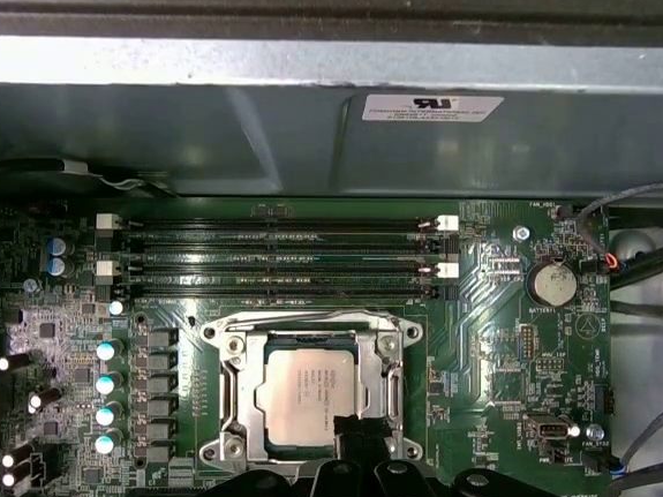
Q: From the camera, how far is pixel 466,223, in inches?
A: The camera is 8.5 in from pixel 466,223.
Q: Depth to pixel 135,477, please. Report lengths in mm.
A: Roughly 206 mm from the viewpoint.
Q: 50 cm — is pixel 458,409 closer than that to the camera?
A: yes
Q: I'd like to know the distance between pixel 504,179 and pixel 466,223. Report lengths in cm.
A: Best guess: 4.0 cm.
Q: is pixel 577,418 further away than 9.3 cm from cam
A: yes
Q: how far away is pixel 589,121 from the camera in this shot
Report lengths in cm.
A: Estimated at 11.3 cm.
